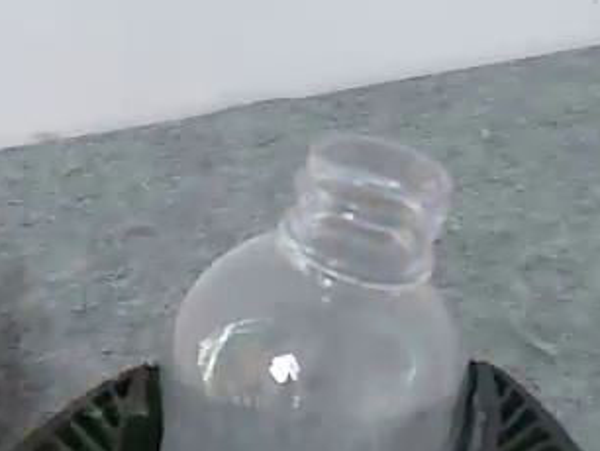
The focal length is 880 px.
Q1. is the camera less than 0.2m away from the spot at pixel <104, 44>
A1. No.

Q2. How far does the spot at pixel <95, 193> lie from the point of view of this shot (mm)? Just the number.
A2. 445

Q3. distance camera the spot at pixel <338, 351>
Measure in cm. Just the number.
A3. 12.5

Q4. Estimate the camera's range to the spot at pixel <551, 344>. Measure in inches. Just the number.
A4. 13.8

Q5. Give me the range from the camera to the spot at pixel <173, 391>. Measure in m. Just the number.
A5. 0.127

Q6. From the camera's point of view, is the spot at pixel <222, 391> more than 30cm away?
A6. No.

